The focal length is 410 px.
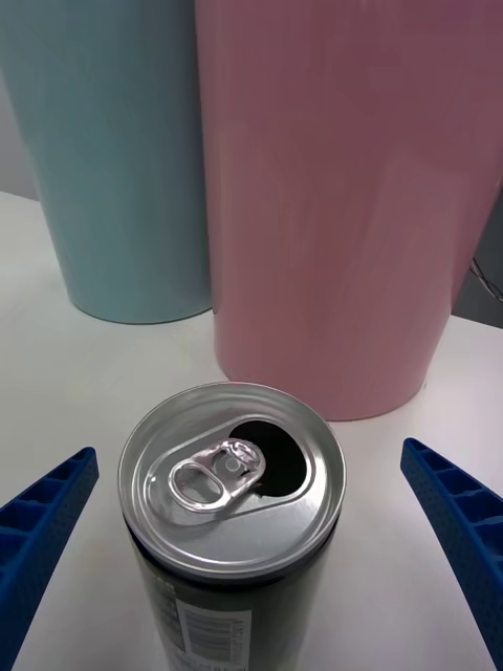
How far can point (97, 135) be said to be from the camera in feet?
0.760

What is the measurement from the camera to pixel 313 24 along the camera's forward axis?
0.429ft

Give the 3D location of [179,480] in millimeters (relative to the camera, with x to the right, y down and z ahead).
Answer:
(-15, 32, 94)

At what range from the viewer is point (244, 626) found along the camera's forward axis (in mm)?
89

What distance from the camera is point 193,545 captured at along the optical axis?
0.268ft

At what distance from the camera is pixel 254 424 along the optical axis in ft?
0.353

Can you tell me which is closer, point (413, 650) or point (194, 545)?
point (194, 545)

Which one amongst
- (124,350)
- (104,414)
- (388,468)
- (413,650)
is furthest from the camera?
(124,350)

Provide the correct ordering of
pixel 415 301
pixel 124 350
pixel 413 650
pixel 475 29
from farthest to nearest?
pixel 124 350
pixel 415 301
pixel 413 650
pixel 475 29

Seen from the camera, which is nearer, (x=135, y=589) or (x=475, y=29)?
(x=475, y=29)

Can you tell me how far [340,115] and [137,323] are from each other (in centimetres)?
21.8

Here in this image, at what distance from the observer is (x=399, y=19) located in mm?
124

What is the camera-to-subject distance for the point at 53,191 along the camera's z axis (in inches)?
10.39

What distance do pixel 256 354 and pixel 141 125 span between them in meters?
0.145

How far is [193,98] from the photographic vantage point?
9.30 inches

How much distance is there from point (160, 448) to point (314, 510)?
3.9 centimetres

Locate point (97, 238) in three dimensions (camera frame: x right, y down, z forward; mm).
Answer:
(-100, -67, 274)

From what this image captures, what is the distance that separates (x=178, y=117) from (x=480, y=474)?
0.258 metres

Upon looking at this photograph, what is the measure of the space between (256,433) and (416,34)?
0.131 meters

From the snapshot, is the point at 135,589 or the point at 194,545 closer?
the point at 194,545

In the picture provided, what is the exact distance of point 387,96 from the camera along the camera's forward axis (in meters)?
0.137

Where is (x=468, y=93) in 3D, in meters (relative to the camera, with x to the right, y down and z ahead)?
(0.076, -0.084, 0.139)

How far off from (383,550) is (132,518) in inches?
5.48
